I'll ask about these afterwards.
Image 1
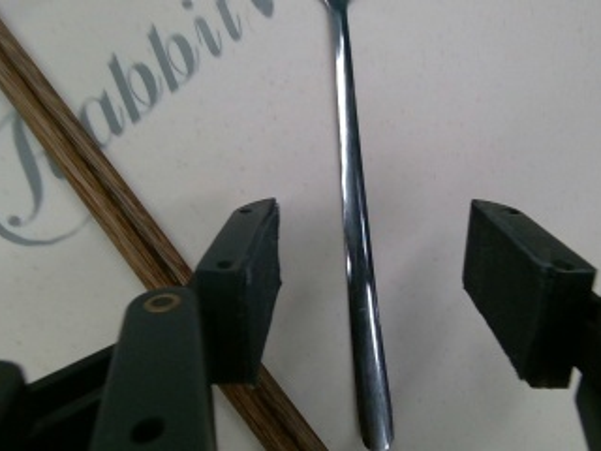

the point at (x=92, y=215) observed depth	4.2 inches.
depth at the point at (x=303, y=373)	4.6 inches.
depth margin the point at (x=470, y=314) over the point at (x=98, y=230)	0.8 inches.
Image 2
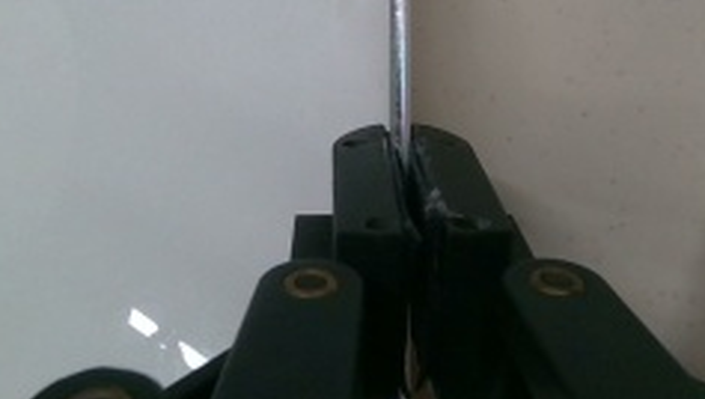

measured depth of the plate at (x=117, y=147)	5.7 inches.
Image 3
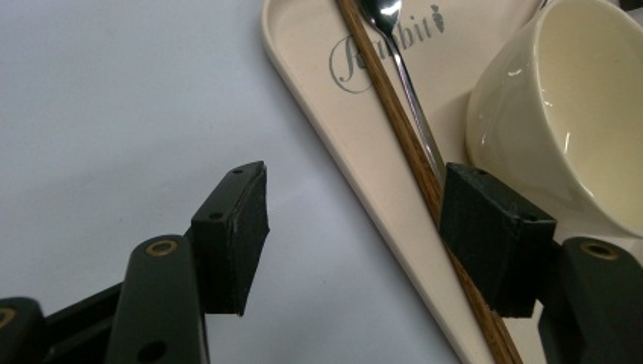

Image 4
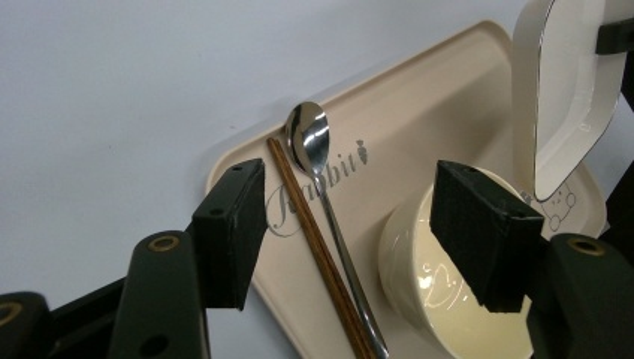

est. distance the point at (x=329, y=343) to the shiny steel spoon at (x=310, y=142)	5.3 inches.
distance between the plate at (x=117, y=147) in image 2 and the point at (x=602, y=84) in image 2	4.0 inches.
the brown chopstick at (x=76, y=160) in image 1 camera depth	4.1 inches.
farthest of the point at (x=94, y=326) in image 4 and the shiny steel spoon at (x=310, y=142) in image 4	The shiny steel spoon at (x=310, y=142) in image 4.
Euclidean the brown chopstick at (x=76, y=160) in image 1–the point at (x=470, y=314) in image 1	4.8 inches.
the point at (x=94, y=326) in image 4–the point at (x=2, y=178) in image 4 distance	6.2 inches.
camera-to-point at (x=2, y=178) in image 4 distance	6.4 inches.
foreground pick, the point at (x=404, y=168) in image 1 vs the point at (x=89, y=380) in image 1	The point at (x=89, y=380) in image 1.
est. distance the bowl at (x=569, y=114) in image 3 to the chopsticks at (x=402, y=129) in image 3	4.7 inches.
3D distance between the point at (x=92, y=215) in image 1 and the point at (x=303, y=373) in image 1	2.8 inches.
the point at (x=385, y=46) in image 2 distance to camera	4.1 inches.
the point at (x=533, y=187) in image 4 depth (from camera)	8.8 inches.
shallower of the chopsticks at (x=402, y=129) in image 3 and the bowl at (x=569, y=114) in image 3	The chopsticks.
